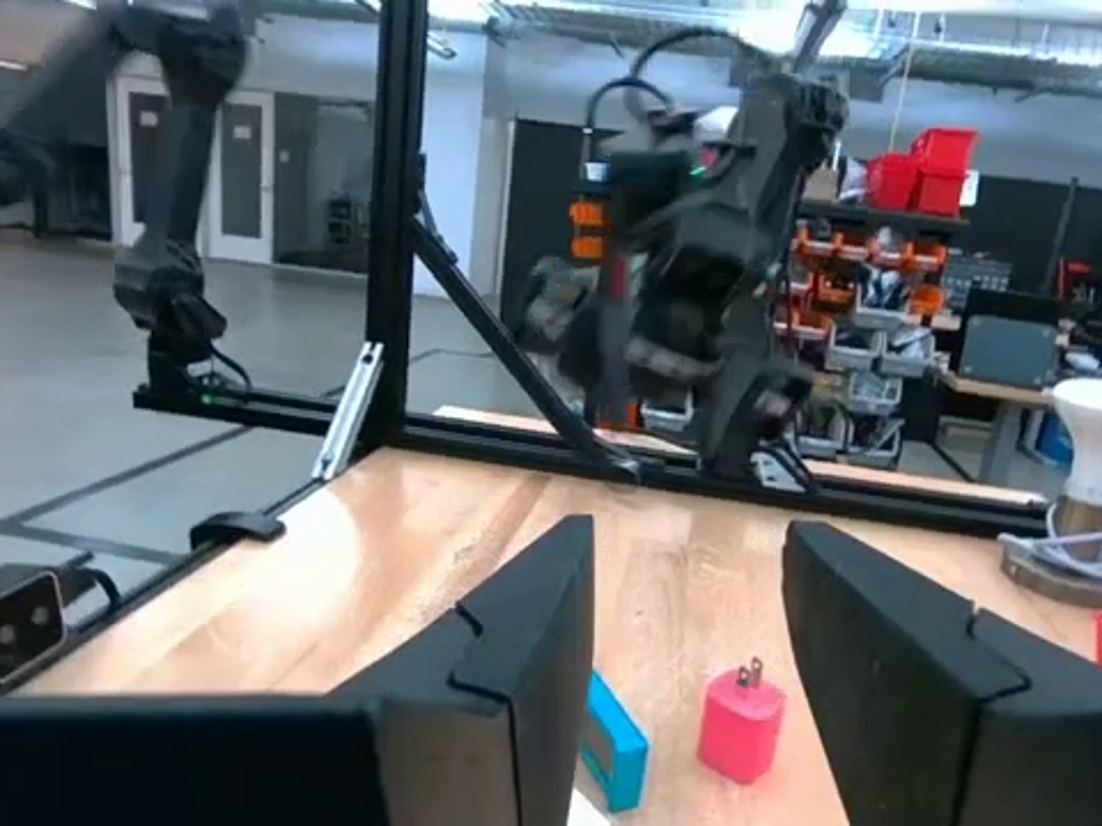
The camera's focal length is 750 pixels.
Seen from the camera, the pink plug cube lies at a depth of 35.8 cm.
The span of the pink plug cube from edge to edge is 3.7 cm.
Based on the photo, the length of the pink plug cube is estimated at 5.7 cm.
